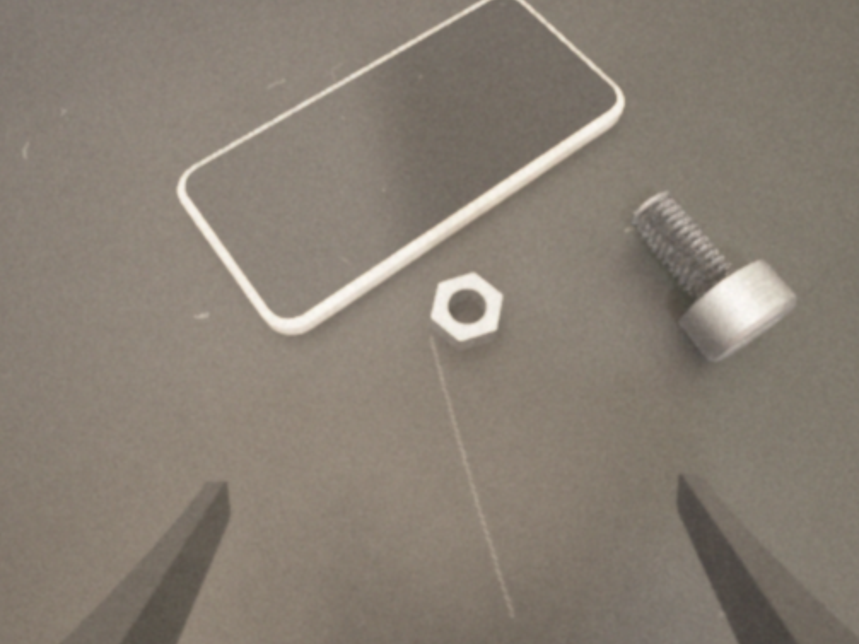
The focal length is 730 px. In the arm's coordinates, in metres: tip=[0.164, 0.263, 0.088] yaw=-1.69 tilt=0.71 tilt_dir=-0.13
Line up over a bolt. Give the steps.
Bolt: pixel (704, 275)
Where the gripper would land if lowered vertically: (451, 530)
Error right in the image: about 0.075 m
Error up in the image: about 0.066 m
Image right, in the arm's axes = (cos(yaw), sin(yaw)) = (cos(-1.69), sin(-1.69)) = (-0.119, -0.993)
Image up, in the arm's axes = (-sin(yaw), cos(yaw)) = (0.993, -0.119)
Move = error right * image right + error up * image up = 0.075 * (-0.119, -0.993) + 0.066 * (0.993, -0.119) = (0.057, -0.082) m
New position = tip + move = (0.164, 0.263) + (0.057, -0.082) = (0.221, 0.181) m
Length of the move = sqrt(0.057^2 + (-0.082)^2) = 0.100 m
Already lined up (within 0.02 m)? 0.100 >= 0.02, so no
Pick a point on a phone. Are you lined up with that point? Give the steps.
Phone: pixel (395, 159)
Where the gripper would land if lowered vertically: (451, 530)
Error right in the image: about -0.017 m
Error up in the image: about 0.117 m
Image right, in the arm's axes = (cos(yaw), sin(yaw)) = (cos(-1.69), sin(-1.69)) = (-0.119, -0.993)
Image up, in the arm's axes = (-sin(yaw), cos(yaw)) = (0.993, -0.119)
Move = error right * image right + error up * image up = -0.017 * (-0.119, -0.993) + 0.117 * (0.993, -0.119) = (0.118, 0.003) m
New position = tip + move = (0.164, 0.263) + (0.118, 0.003) = (0.282, 0.266) m
Length of the move = sqrt(0.118^2 + 0.003^2) = 0.118 m
Lined up (within 0.02 m)? 0.118 >= 0.02, so no
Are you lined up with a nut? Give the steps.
Nut: pixel (472, 294)
Where the gripper would land if lowered vertically: (451, 530)
Error right in the image: about 0.008 m
Error up in the image: about 0.068 m
Image right, in the arm's axes = (cos(yaw), sin(yaw)) = (cos(-1.69), sin(-1.69)) = (-0.119, -0.993)
Image up, in the arm's axes = (-sin(yaw), cos(yaw)) = (0.993, -0.119)
Move = error right * image right + error up * image up = 0.008 * (-0.119, -0.993) + 0.068 * (0.993, -0.119) = (0.067, -0.016) m
New position = tip + move = (0.164, 0.263) + (0.067, -0.016) = (0.231, 0.247) m
Length of the move = sqrt(0.067^2 + (-0.016)^2) = 0.069 m
Lined up (within 0.02 m)? 0.069 >= 0.02, so no
